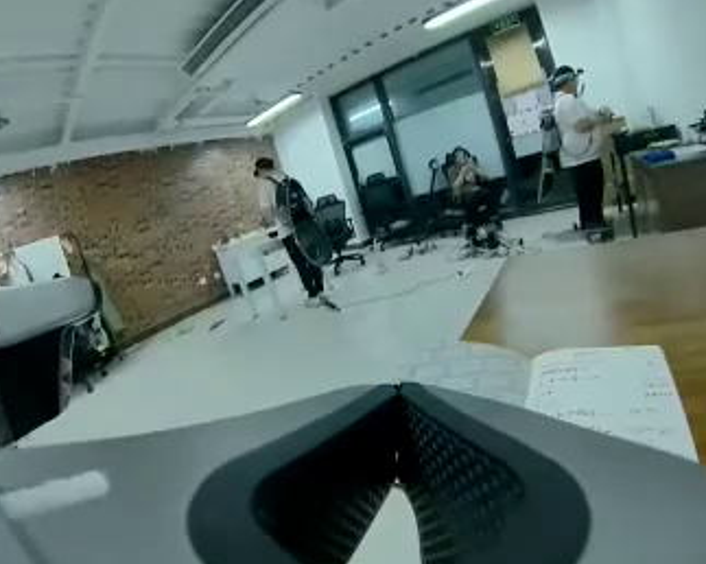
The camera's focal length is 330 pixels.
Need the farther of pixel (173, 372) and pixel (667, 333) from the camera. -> Pixel (173, 372)
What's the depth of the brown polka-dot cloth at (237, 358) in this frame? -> Not in the image
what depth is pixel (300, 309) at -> 3.37 meters
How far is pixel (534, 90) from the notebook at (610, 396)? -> 4.15 meters
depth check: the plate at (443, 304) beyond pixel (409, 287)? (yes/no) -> Plate not found
